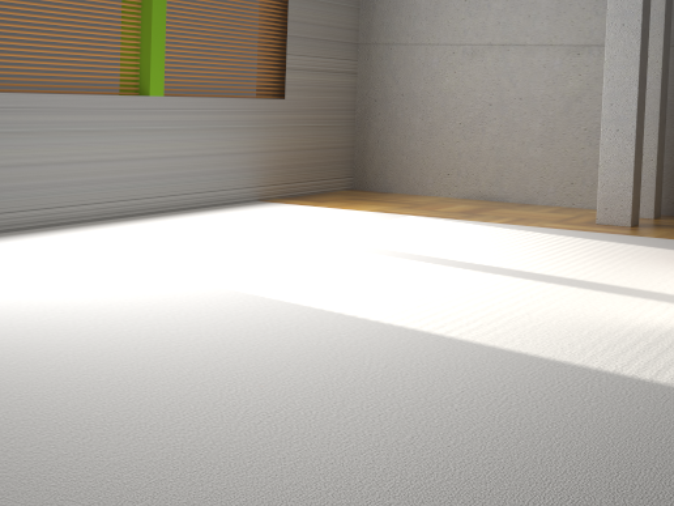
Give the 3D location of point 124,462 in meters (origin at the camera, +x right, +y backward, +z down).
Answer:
(-0.40, -2.21, 0.40)

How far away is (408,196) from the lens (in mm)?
8287

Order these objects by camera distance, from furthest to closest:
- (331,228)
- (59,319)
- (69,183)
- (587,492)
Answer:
(331,228), (69,183), (59,319), (587,492)

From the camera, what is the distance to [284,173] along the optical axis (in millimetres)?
7746

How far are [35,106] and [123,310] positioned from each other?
7.12 ft

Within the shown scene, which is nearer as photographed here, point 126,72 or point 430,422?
point 430,422

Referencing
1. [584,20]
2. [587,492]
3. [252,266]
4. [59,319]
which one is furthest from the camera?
[584,20]

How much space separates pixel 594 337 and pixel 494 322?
32 cm

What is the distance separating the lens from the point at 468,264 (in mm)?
5047

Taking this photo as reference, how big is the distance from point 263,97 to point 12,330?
446 cm

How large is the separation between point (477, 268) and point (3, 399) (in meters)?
2.73

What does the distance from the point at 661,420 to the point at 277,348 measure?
1.04 m

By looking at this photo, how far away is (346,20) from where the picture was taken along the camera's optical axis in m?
8.35

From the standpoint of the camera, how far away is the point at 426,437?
2.49 metres

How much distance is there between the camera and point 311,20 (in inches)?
310

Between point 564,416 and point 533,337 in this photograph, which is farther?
point 533,337

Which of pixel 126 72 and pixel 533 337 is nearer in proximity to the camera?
pixel 533 337

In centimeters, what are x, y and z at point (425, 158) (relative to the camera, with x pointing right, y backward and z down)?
(63, -842, -68)

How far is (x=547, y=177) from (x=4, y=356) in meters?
5.60

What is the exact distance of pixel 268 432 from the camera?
2.46 m

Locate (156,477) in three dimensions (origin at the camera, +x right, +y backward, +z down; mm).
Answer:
(-332, -2133, 410)

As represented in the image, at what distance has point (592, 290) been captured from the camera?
451 cm

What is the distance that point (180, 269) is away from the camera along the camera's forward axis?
453 cm
